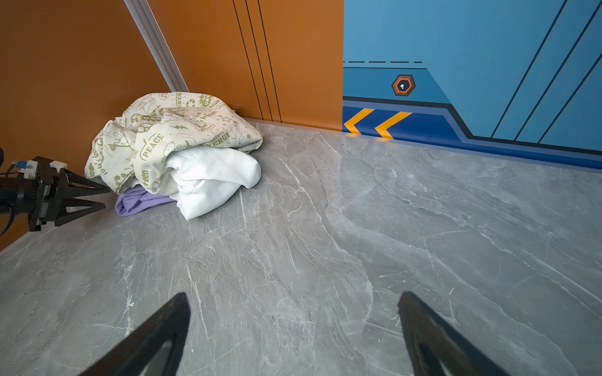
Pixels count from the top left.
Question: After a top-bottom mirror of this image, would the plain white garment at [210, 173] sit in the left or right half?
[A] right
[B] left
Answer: [B] left

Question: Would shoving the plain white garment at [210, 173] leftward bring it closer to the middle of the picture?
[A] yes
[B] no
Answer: [B] no

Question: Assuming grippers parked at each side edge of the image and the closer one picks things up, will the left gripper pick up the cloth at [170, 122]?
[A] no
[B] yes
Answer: [B] yes

